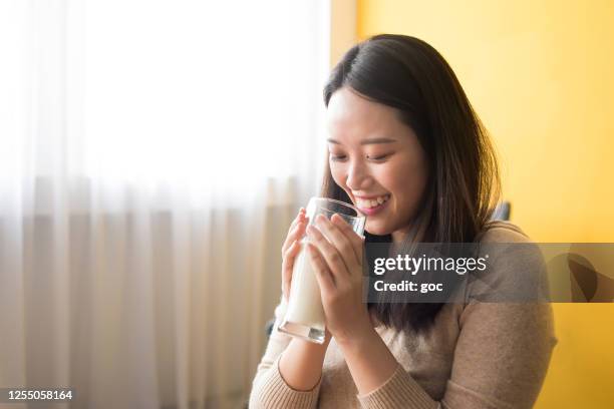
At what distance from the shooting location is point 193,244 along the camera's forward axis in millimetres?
1863

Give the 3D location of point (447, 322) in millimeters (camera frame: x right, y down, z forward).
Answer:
(195, 163, 743)

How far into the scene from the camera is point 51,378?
5.41 ft

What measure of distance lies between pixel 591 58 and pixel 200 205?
125cm

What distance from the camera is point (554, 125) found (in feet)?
3.83

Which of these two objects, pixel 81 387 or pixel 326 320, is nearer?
pixel 326 320

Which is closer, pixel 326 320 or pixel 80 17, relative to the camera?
pixel 326 320

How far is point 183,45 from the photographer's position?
69.1 inches

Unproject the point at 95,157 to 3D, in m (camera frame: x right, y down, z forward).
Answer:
(-0.65, -0.14, 1.64)

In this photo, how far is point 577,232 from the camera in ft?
3.68

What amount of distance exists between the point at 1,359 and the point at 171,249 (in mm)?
584

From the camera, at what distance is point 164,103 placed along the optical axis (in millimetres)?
1740

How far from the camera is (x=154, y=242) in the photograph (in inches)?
70.9

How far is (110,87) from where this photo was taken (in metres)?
1.65

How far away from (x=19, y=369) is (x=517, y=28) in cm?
163

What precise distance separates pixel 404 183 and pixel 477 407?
0.99 feet

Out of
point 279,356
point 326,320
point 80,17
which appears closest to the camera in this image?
point 326,320

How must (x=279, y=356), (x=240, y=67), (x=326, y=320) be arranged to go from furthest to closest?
(x=240, y=67), (x=279, y=356), (x=326, y=320)

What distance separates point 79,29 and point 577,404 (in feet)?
5.30

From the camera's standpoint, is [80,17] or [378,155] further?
[80,17]

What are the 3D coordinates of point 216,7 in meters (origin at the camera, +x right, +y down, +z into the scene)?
(-0.31, -0.67, 1.81)

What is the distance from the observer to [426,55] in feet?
2.44

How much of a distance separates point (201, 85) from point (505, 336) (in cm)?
141
